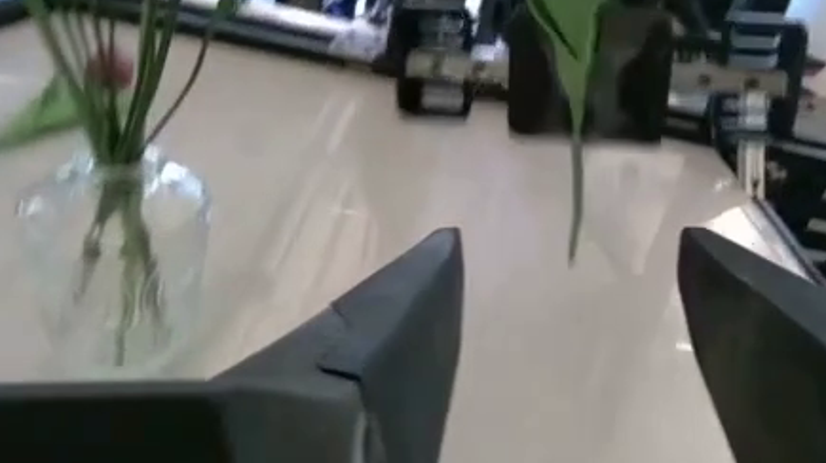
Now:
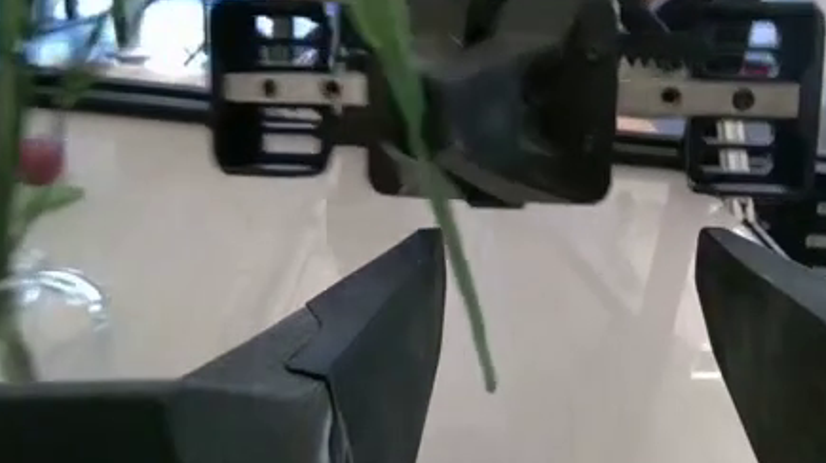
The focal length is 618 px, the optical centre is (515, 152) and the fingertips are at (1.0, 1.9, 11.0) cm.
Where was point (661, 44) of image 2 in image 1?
[701, 43]
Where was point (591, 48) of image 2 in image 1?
[657, 55]
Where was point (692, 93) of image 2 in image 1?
[717, 79]
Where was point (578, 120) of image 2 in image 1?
[643, 100]
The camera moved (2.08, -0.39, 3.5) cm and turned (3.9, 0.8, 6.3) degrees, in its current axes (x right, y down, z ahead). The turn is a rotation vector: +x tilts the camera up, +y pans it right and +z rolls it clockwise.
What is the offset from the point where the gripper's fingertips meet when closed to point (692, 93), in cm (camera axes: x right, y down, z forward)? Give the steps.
Same point in image 1: (717, 79)
Lens distortion: small
Without the rotation = (717, 79) rotated by (-3.9, -0.8, -6.3) degrees = (699, 101)
Parallax in y = 101 − 93 = 8 px, too small to triangulate
Estimated depth ≈ 18.2 cm
Right of the camera = (x − centre x) × depth ÷ focal length = (692 − 515) × 18.2 ÷ 618 = 5.2 cm
Down from the camera = (y − centre y) × depth ÷ focal length = (93 − 152) × 18.2 ÷ 618 = -1.7 cm
From the fingertips = (right, down, depth) − fingertips = (5.2, -1.7, 18.2) − (1.0, 1.9, 11.0) = (4.2, -3.6, 7.2) cm
Between the fingers? no
